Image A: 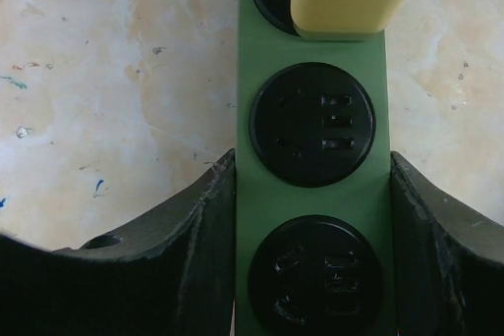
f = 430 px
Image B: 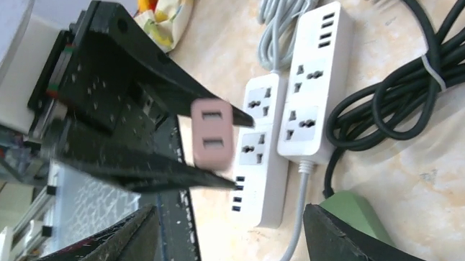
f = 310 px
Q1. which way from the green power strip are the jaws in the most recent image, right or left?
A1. left

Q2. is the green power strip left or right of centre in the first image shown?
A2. right

